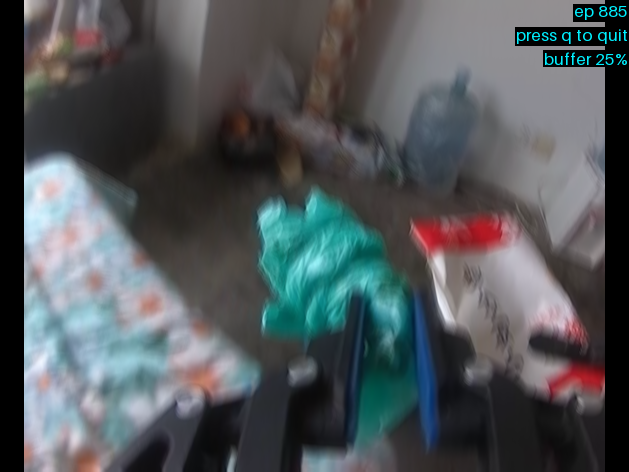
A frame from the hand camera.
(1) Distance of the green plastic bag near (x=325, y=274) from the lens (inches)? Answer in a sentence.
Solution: The green plastic bag near (x=325, y=274) has a depth from the camera of 4.9 inches.
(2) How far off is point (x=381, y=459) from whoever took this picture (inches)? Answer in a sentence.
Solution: From the look of it, point (x=381, y=459) is 9.9 inches from the camera.
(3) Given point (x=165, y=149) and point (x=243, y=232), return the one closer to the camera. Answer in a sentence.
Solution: Weighing point (x=165, y=149) against point (x=243, y=232) for camera distance, the nearer is point (x=243, y=232).
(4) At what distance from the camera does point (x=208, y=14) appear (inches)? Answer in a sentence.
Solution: The camera is separated from point (x=208, y=14) by 40.4 inches.
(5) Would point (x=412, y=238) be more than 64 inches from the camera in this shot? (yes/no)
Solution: no
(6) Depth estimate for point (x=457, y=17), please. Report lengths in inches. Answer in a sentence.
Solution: The depth of point (x=457, y=17) is 47.0 inches.
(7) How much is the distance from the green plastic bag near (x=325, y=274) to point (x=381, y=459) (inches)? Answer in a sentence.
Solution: As the crow flies, the green plastic bag near (x=325, y=274) to point (x=381, y=459) is 8.6 inches.
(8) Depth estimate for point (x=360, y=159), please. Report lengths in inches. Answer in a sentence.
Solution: Measured from the camera, point (x=360, y=159) is 53.9 inches away.
